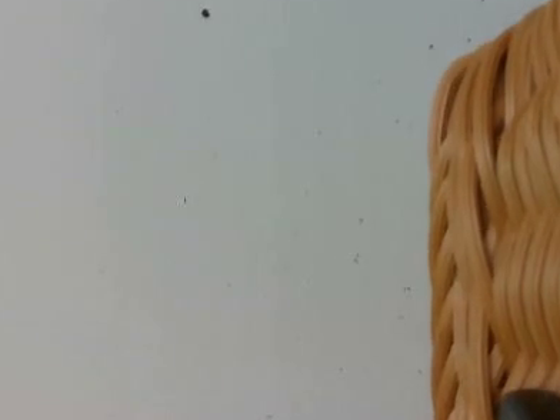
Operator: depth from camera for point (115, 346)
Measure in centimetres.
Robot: It's 23 centimetres away.
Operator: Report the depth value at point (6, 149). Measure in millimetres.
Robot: 226 millimetres from the camera.
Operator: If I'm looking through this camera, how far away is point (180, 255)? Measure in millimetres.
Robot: Depth: 240 millimetres.
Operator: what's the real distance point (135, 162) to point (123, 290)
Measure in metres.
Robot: approx 0.03 metres
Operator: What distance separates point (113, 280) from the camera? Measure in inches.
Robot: About 9 inches.
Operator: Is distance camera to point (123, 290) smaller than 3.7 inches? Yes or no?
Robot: no
